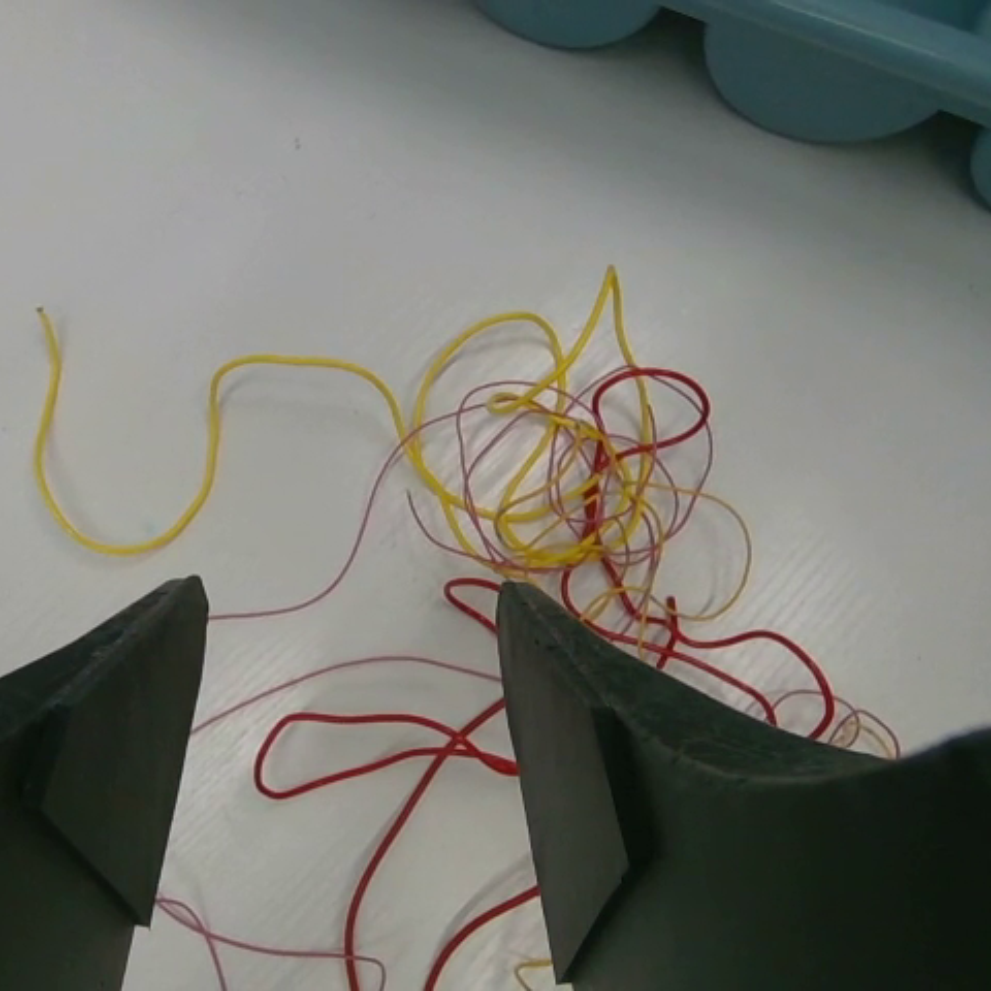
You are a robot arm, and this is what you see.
Operator: Estimate the distance between the fingertips and the teal compartment tray at pixel [818, 71].
Robot: 0.313 m
